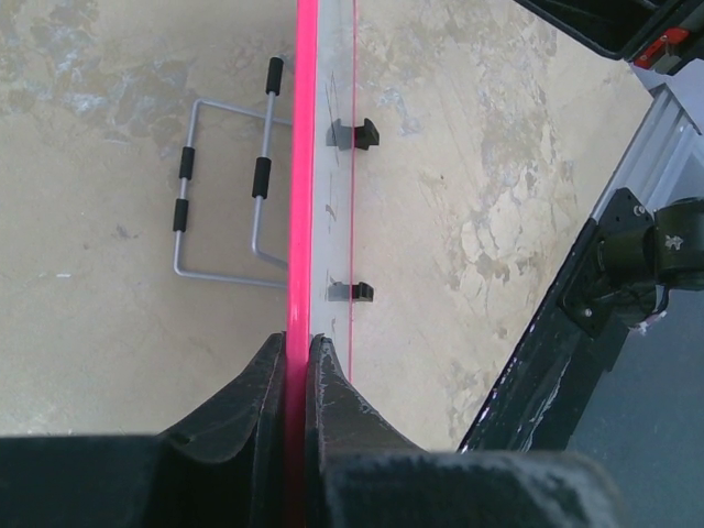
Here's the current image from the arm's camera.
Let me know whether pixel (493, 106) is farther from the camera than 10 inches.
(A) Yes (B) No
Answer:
A
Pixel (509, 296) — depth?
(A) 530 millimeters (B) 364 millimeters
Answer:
A
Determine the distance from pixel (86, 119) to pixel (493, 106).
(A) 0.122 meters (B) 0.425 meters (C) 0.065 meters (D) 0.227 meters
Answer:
B
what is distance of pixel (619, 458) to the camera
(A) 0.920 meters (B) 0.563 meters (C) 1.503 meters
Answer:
B
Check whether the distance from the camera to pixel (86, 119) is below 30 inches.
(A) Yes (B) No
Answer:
A
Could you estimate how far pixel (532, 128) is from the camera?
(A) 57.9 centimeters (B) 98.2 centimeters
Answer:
A
